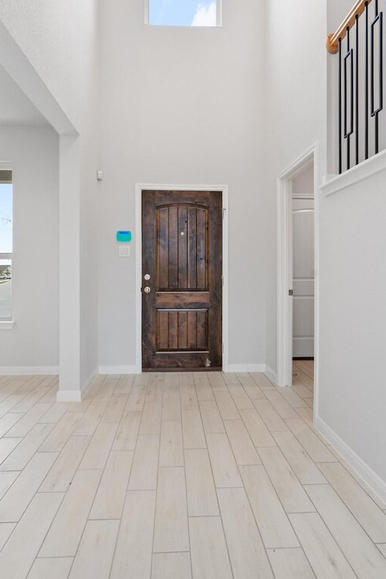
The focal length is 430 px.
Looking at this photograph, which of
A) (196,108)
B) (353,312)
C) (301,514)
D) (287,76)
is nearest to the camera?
(301,514)

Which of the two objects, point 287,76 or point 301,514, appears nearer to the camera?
point 301,514

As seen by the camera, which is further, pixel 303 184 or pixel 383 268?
pixel 303 184

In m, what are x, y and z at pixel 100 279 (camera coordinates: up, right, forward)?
(0.12, -1.01, 4.76)

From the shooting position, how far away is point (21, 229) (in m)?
4.64

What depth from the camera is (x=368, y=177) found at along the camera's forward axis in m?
2.35

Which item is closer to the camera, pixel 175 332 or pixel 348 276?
pixel 348 276

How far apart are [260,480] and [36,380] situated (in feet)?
9.57

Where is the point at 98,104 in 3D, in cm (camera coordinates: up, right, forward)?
(201, -103, 457)

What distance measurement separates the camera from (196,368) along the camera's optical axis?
493cm

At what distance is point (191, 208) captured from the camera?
15.9 feet

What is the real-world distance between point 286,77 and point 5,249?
133 inches

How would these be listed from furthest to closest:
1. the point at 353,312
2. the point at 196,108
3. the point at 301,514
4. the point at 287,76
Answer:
the point at 196,108
the point at 287,76
the point at 353,312
the point at 301,514

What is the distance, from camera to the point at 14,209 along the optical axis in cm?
463

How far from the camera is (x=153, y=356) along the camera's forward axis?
4.90 m

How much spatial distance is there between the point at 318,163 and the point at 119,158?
7.91 feet

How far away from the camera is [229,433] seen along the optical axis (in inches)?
123

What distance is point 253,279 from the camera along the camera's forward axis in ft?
16.1

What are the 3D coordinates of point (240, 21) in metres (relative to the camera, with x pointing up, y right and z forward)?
(3.03, 0.53, 4.71)

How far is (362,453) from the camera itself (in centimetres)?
248

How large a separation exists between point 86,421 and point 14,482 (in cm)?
95

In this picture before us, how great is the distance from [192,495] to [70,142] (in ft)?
9.74

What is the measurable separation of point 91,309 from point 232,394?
1.64 metres
